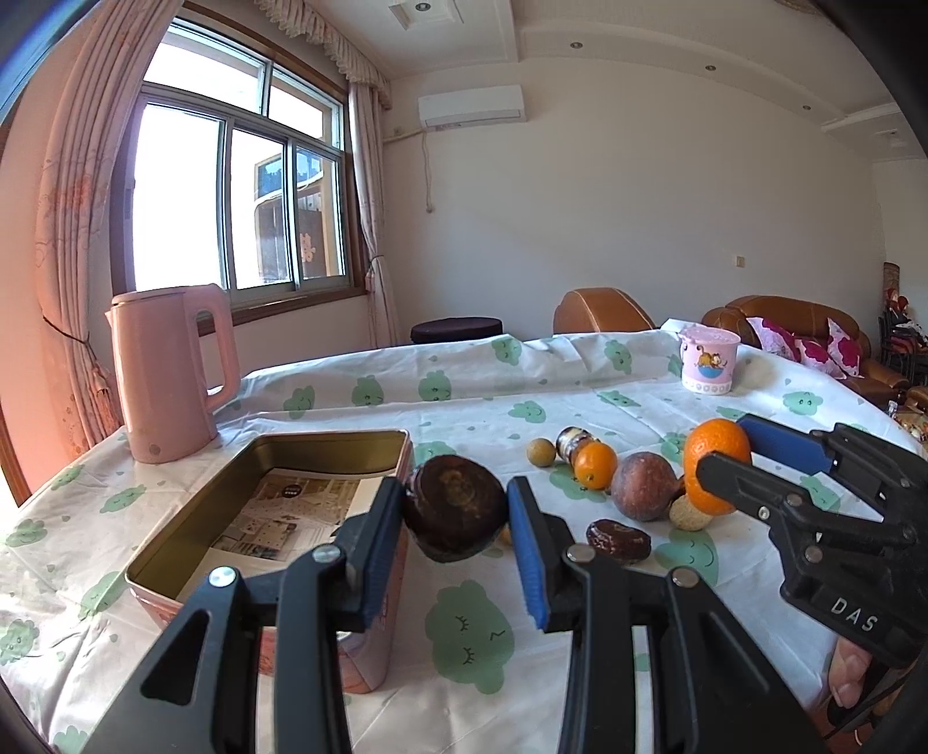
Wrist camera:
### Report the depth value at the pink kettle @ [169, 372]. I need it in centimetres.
About 33.2 centimetres.

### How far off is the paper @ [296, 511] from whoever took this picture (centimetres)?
The camera is 25.8 centimetres from the paper @ [296, 511].

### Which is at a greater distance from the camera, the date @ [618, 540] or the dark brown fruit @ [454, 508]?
It's the date.

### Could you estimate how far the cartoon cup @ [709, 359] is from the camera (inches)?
Roughly 16.0 inches.

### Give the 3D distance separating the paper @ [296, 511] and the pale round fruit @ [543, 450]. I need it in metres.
It's about 0.215 metres.

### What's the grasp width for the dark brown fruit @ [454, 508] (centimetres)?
The dark brown fruit @ [454, 508]: about 3.4 centimetres.

